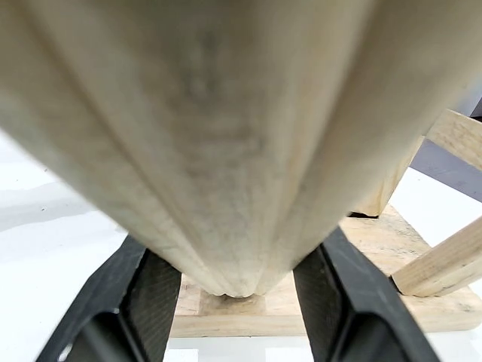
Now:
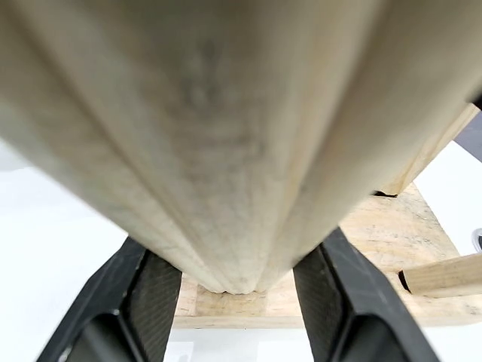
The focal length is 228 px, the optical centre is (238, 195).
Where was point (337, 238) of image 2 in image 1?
on the gripper
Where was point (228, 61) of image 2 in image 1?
moved
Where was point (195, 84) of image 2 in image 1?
moved
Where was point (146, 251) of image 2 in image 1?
on the gripper
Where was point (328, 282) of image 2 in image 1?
on the gripper
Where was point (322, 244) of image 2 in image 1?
on the gripper
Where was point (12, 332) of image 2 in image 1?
out of view
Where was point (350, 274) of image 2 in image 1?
on the gripper
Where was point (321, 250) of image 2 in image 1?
on the gripper
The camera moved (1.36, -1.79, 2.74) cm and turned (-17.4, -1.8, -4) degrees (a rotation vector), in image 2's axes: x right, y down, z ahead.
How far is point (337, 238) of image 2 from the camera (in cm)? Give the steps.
In image 1: it moves with the camera, so can't triangulate
Depth by eye ≈ 6.7 cm
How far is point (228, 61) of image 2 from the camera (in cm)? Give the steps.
In image 1: it moved, so can't triangulate
Depth by eye ≈ 2.9 cm
